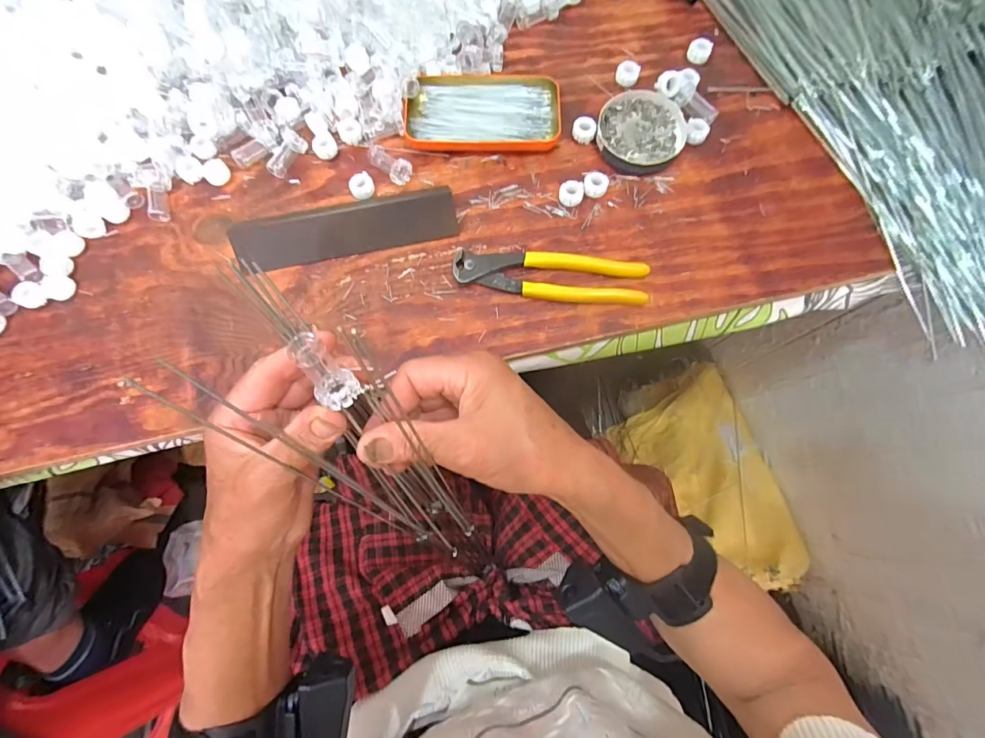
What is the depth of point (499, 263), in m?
0.377
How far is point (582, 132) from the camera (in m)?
0.416
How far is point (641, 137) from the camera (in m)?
0.416
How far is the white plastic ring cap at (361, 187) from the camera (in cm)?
41.3
